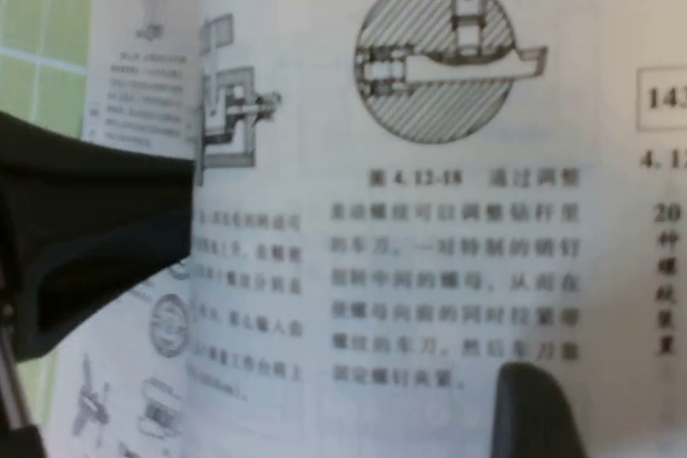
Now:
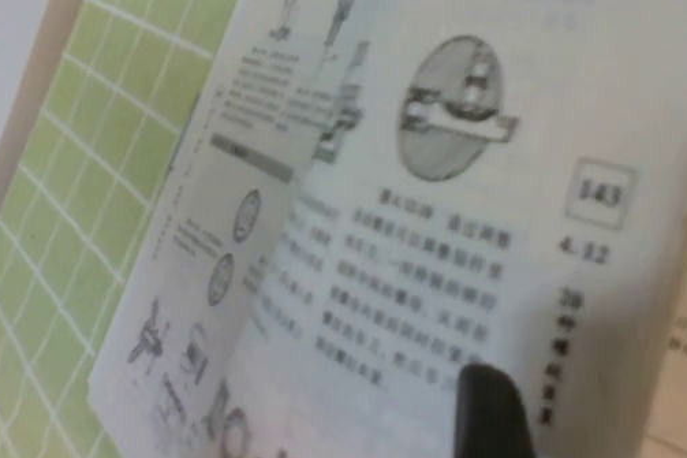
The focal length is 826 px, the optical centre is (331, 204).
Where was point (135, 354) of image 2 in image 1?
[80, 425]
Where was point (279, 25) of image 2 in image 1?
[145, 22]
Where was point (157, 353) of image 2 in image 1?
[103, 420]
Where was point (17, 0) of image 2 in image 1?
out of view
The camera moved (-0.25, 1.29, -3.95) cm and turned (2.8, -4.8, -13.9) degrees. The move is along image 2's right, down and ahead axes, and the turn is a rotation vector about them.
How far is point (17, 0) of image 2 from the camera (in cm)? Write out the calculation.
Match in image 1: out of view, so can't triangulate
Depth ≈ 67.5 cm
